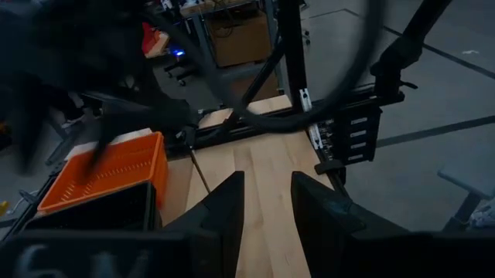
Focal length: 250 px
To reach the black basket at column 122, row 211, which vertical direction in the picture must the orange basket at column 133, row 164 travel?
(a) up (b) down
b
Would a 100 millimeters advance along the gripper axis leave the fingertips short of the level of the orange basket at column 133, row 164?
(a) Yes (b) No
a
The gripper stays where it is. In which sideways direction in the picture should the black basket at column 122, row 211 be moved to line up with it?
(a) right (b) left
a
pick left or right: which way must the orange basket at column 133, row 164 move to be horizontally centred in the image?
(a) left (b) right
b
